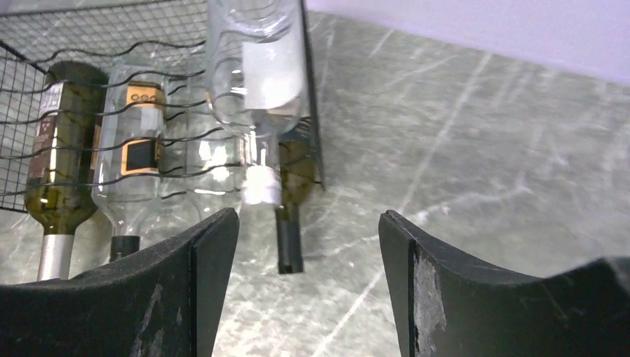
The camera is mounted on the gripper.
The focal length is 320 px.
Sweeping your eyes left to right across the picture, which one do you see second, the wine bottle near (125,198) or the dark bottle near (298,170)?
The dark bottle

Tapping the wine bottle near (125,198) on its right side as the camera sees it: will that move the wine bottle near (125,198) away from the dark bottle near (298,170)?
Yes

